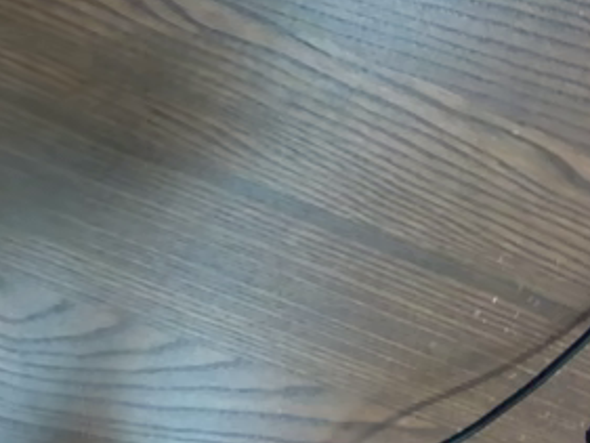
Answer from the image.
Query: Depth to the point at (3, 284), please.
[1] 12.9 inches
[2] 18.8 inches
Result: [1] 12.9 inches
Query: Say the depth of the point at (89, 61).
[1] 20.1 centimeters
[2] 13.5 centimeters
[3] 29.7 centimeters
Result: [3] 29.7 centimeters
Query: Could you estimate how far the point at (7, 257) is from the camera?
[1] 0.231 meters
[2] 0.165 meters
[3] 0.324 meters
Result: [3] 0.324 meters
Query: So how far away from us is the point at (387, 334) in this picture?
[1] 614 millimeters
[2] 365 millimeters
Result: [2] 365 millimeters
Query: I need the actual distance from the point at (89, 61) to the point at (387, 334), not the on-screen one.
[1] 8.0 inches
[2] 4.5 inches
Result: [1] 8.0 inches
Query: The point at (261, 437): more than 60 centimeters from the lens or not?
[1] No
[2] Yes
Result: [1] No
